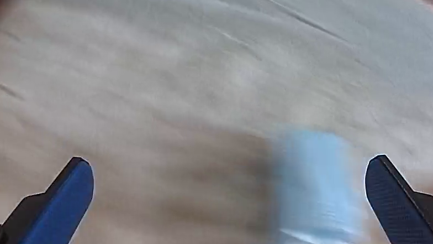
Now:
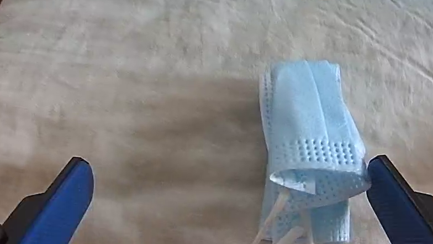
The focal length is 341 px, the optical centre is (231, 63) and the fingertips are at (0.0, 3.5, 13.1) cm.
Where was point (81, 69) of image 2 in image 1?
[111, 98]
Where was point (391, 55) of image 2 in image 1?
[382, 131]
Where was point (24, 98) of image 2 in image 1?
[46, 115]
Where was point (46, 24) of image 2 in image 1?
[74, 40]
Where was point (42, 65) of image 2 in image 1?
[68, 83]
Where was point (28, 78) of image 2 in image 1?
[51, 94]
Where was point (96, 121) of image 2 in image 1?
[124, 154]
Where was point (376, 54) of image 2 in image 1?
[371, 129]
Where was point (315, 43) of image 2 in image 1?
[324, 113]
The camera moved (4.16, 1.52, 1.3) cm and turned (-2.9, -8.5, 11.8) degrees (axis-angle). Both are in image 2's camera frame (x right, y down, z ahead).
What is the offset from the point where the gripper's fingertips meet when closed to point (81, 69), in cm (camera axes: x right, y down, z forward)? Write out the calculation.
Match in image 1: (111, 98)
Lens distortion: significant, but it mostly cancels in the depth
Corrected for the turn = (111, 98) rotated by (2.9, 8.5, -11.8) degrees = (173, 97)
Parallax in x = 173 - 81 = 92 px
Pixels from centre = 173 - 231 = -58 px
Depth = (focal length * move right - pixels from centre * move ahead) / parallax = (341 * 4.16 - (-58) * 1.3) / 92 = (1418.56 - (-75.4)) / 92 = 1493.96 / 92 = 16.2 cm
Right of the camera ≈ -7.7 cm
Down from the camera ≈ 0.3 cm
From the fingertips = (right, down, depth) - fingertips = (-7.7, 0.3, 16.2) - (0.0, 3.5, 13.1) = (-7.7, -3.2, 3.1) cm
Between the fingers? no
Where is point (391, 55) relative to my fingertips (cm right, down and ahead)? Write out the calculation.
Match in image 1: (382, 131)
Lens distortion: significant, but it mostly cancels in the depth
Corrected for the turn = (382, 131) rotated by (2.9, 8.5, -11.8) degrees = (456, 78)
Parallax in x = 456 - 391 = 65 px
Pixels from centre = 456 - 231 = 225 px
Depth = (focal length * move right - pixels from centre * move ahead) / parallax = (341 * 4.16 - 225 * 1.3) / 65 = (1418.56 - 292.5) / 65 = 1126.06 / 65 = 17.3 cm
Right of the camera ≈ 8.8 cm
Down from the camera ≈ -0.4 cm
From the fingertips = (right, down, depth) - fingertips = (8.8, -0.4, 17.3) - (0.0, 3.5, 13.1) = (8.8, -3.9, 4.2) cm
Between the fingers? no
